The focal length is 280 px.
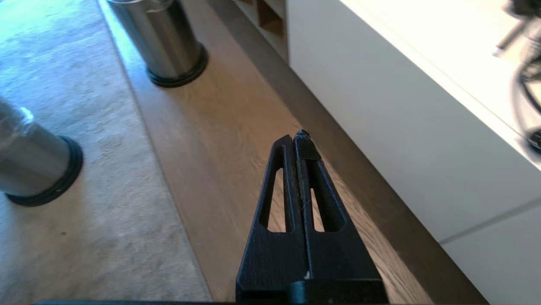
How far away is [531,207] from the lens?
1.077 feet

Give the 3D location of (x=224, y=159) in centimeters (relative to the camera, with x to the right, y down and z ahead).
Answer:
(-13.6, 2.0, 80.4)

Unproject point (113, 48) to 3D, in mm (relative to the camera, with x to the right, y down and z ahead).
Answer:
(-609, -401, 1068)

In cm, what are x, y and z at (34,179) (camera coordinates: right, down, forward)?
(-62.2, 7.2, 72.0)

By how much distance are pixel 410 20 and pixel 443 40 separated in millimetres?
59

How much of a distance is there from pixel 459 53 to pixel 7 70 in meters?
1.45

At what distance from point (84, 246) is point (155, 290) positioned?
234mm

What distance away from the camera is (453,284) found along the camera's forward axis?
1.992 ft

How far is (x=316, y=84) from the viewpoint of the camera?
27.53 inches

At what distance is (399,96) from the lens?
17.52 inches

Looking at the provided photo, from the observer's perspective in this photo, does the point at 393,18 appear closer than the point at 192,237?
Yes

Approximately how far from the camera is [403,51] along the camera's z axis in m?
0.39

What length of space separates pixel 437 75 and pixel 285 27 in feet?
1.44

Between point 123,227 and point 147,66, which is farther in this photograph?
point 147,66

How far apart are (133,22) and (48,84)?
0.52 meters

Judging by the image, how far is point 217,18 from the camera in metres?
1.10

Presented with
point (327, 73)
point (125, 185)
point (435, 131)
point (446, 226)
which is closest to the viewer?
point (435, 131)

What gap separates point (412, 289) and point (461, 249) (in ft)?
0.57

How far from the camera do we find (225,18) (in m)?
1.10

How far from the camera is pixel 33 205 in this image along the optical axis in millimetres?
772

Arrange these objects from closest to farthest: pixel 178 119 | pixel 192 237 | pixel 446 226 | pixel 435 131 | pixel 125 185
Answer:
pixel 435 131
pixel 446 226
pixel 192 237
pixel 125 185
pixel 178 119

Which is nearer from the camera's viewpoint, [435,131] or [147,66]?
[435,131]

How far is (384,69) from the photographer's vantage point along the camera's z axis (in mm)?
443
